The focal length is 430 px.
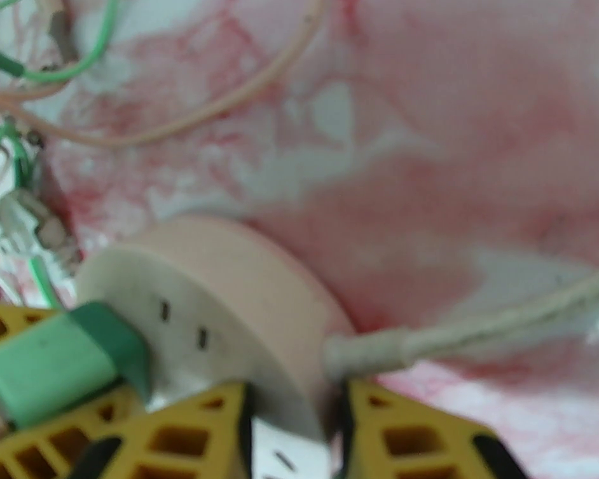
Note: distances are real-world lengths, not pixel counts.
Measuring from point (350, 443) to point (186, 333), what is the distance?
0.05 meters

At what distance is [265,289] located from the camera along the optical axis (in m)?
0.10

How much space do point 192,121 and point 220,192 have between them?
21mm

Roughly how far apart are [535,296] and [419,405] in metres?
0.04

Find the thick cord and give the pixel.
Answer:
(554, 305)

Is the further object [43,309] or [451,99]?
[43,309]

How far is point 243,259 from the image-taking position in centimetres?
10.2

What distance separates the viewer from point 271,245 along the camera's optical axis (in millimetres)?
110

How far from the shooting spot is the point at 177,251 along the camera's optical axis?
99 mm

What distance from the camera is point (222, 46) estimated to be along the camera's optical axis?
101mm

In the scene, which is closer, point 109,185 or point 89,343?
point 89,343

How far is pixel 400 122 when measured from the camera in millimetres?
86

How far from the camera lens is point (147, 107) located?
0.12 metres

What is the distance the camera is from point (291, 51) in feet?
0.30

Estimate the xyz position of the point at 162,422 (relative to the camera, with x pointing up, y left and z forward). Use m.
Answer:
(-0.035, 0.026, 0.072)

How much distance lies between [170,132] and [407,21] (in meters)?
0.07

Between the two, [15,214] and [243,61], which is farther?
[15,214]

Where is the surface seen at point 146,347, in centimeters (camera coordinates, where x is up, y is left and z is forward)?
(-3.0, 4.2, 10.9)
